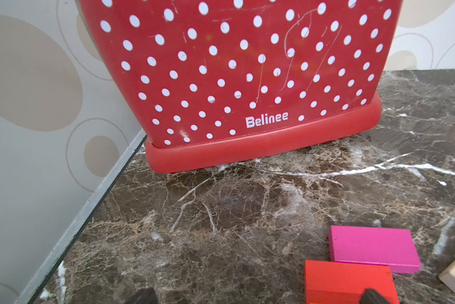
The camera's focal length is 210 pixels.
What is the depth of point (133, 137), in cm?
37.4
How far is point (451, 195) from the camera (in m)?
0.193
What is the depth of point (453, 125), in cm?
24.7
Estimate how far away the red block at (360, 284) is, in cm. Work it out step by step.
True size ~ 6.0 cm
Edges: (305, 283), (394, 286)
Apparent size = sqrt((394 - 305)**2 + (286 - 283)**2) = 89 px
Depth = focal length * true size / apparent size = 210 * 6.0 / 89 = 14.2 cm
